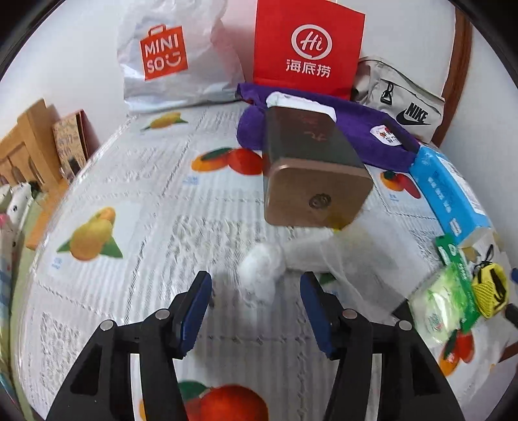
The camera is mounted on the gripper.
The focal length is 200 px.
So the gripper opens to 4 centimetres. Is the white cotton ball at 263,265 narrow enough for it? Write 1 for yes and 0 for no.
1
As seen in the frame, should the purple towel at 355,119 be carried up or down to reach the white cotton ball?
down
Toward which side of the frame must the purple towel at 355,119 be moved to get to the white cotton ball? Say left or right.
left
